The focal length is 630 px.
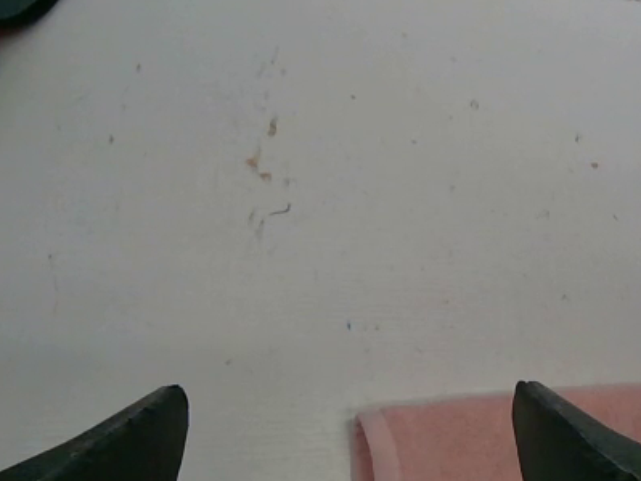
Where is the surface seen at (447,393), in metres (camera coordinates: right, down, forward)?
(0.080, 0.096, 0.384)

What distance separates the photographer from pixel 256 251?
41.1 cm

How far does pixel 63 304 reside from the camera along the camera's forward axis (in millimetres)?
378

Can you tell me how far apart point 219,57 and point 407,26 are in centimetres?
15.7

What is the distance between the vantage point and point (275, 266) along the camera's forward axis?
16.05 inches

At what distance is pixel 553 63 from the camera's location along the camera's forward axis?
1.742 ft

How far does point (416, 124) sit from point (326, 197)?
0.099 metres

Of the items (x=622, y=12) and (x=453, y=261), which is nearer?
(x=453, y=261)

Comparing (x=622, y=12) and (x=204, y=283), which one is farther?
(x=622, y=12)

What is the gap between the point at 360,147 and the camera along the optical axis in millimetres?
460

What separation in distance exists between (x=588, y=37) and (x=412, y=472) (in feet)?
1.372

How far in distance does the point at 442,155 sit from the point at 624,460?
1.295 feet

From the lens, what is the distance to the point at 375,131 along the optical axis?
469mm

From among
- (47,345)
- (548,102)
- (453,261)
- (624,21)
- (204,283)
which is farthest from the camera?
(624,21)

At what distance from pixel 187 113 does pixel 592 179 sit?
0.309m

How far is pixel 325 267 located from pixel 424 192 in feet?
0.319

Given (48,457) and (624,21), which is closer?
(48,457)

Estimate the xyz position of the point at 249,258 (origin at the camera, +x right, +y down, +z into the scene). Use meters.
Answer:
(-0.044, 0.012, 0.407)

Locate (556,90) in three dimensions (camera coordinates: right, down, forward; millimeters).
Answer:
(198, -126, 517)

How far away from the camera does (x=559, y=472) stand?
0.106 meters

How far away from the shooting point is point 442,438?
36.9 cm

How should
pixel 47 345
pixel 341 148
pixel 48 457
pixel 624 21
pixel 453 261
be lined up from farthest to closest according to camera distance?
pixel 624 21
pixel 341 148
pixel 453 261
pixel 47 345
pixel 48 457

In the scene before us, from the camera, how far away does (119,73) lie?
0.458 m
